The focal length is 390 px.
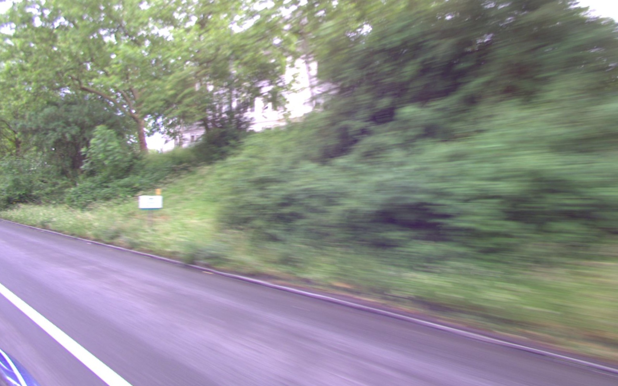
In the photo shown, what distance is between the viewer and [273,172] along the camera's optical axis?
8992mm

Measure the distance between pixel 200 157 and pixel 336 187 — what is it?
1273cm

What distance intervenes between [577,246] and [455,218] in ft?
4.86

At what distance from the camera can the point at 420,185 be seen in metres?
5.81

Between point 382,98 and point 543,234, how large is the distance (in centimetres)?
512

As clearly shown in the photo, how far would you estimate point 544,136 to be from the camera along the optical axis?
5.09 metres

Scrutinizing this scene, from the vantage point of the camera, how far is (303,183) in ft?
25.7

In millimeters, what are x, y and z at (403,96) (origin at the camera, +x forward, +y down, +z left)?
(9010, -2224, -2253)

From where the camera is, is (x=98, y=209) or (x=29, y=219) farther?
(x=29, y=219)

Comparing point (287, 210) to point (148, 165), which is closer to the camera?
point (287, 210)

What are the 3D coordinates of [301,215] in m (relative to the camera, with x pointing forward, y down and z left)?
(7.68, 0.42, 0.14)

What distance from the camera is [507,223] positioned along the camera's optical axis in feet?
16.6

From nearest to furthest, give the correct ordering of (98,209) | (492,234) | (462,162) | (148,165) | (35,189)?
(492,234) < (462,162) < (98,209) < (148,165) < (35,189)

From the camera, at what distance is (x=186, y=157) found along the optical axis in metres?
20.3

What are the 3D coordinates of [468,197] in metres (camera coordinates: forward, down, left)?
(5.25, 0.06, -2.21)

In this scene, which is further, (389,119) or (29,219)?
(29,219)

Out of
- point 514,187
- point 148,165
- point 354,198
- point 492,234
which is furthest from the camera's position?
point 148,165

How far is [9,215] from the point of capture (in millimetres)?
21898

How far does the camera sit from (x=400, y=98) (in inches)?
359

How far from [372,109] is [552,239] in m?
4.89

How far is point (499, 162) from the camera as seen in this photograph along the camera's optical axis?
18.0 ft

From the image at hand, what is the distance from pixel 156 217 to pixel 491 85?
1134 centimetres

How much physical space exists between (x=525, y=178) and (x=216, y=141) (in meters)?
16.6
